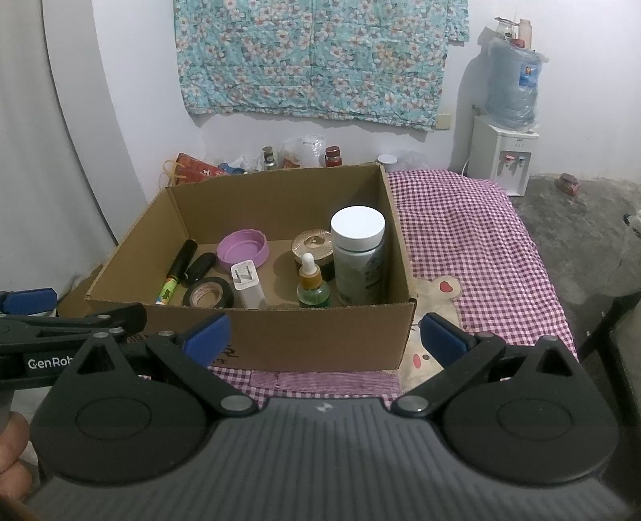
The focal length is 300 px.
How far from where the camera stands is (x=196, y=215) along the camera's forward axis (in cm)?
42.1

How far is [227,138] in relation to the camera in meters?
1.433

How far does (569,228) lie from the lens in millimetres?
1133

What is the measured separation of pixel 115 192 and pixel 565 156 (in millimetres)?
2353

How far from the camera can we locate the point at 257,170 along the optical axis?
1433 millimetres

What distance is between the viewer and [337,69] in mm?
1187

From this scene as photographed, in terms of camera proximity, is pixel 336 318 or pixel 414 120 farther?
pixel 414 120

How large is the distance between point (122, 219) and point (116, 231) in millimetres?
103

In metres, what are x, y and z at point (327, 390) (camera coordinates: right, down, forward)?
(0.002, 0.128, 0.260)

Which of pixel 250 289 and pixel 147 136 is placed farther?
pixel 147 136

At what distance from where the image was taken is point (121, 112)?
80.1cm

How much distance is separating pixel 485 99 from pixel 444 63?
0.941ft

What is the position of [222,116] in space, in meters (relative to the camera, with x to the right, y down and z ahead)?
(-0.527, -0.709, 1.352)

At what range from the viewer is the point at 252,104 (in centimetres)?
130.8

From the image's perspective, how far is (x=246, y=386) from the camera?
0.268 m

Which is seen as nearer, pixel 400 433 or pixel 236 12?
pixel 400 433

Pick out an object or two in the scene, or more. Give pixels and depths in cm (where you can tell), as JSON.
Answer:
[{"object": "green dropper bottle", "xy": [313, 285], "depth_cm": 27.4}, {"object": "checked cloth", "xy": [473, 249], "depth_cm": 37.8}, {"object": "black marker-like tube", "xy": [178, 269], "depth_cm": 39.4}, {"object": "black case", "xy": [198, 269], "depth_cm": 39.3}, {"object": "gold-lidded dark jar", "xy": [313, 247]}, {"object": "white-capped bottle", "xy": [359, 257], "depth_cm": 27.3}]

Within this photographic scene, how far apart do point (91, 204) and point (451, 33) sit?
181.6 centimetres
